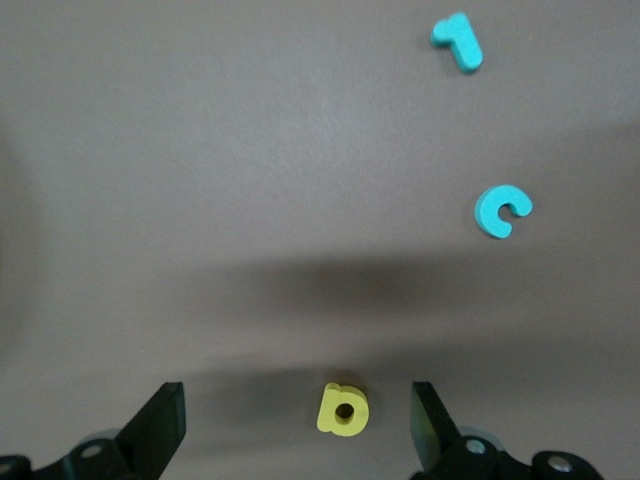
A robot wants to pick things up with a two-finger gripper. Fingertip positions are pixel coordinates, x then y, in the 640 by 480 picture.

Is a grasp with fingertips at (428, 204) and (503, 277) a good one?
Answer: No

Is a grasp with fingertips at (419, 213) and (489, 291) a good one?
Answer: No

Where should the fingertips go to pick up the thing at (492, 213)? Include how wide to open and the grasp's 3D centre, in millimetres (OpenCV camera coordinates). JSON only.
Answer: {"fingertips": [[494, 257], [500, 162]], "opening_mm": 46, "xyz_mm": [86, -17, 190]}

